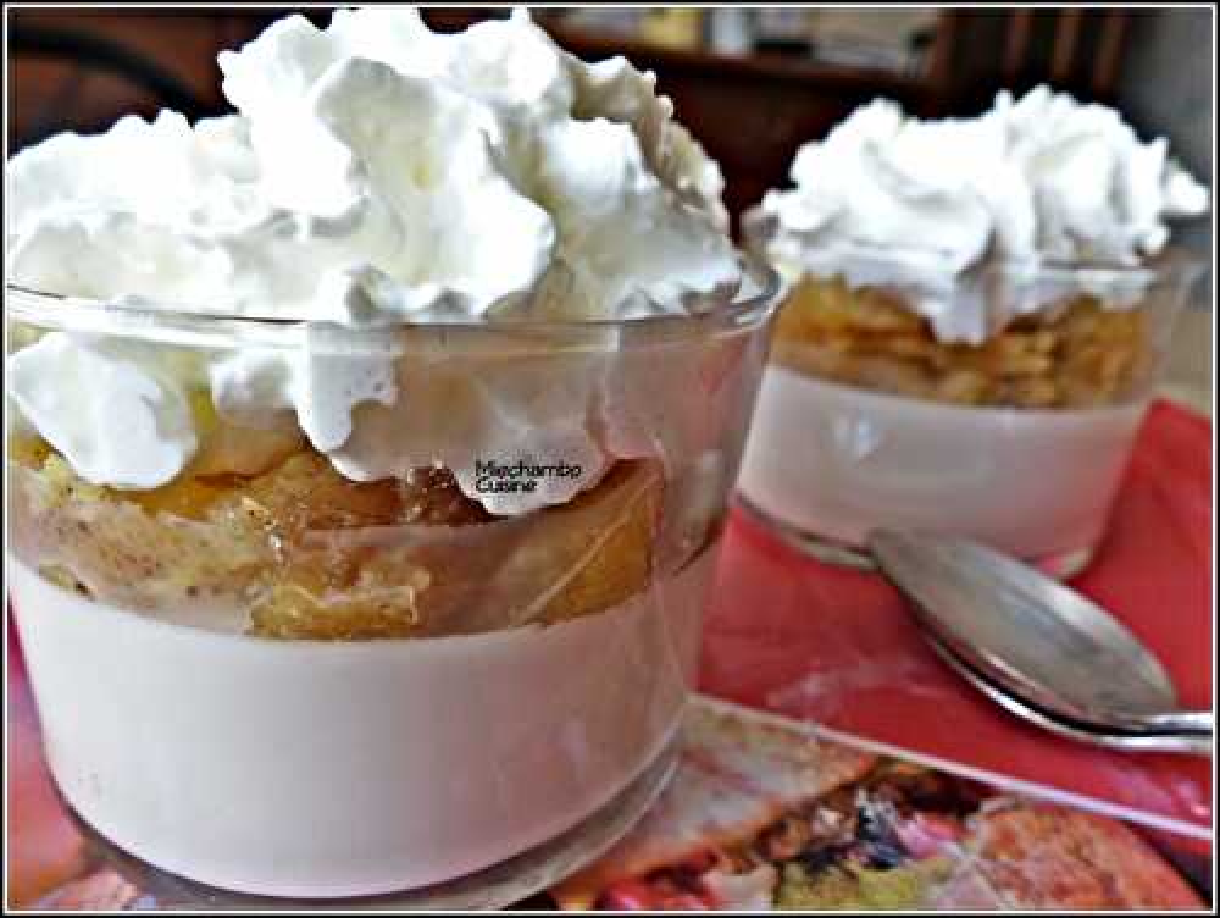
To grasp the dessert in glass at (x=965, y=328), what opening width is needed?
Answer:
around 0.079 metres
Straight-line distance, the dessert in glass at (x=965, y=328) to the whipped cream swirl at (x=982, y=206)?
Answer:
around 0.021 metres
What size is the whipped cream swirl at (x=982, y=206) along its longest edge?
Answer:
around 0.079 metres
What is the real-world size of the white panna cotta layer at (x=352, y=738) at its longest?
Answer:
around 0.078 metres
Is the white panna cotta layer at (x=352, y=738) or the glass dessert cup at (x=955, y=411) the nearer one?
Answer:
the white panna cotta layer
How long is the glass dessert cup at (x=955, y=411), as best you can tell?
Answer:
around 0.076 metres
